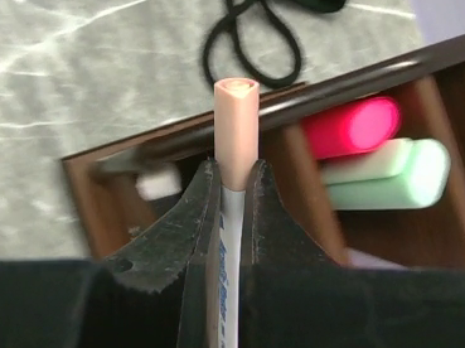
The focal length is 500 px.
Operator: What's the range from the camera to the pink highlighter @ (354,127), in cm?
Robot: 16.5 centimetres.
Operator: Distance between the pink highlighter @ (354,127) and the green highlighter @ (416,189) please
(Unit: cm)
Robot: 2.8 centimetres.
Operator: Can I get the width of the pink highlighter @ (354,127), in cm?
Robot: 1.6 centimetres.
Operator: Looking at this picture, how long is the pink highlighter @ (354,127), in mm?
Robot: 33 millimetres.
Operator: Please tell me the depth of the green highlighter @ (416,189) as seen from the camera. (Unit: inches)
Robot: 6.1 inches.
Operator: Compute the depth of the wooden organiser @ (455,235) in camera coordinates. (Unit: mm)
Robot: 170 millimetres.
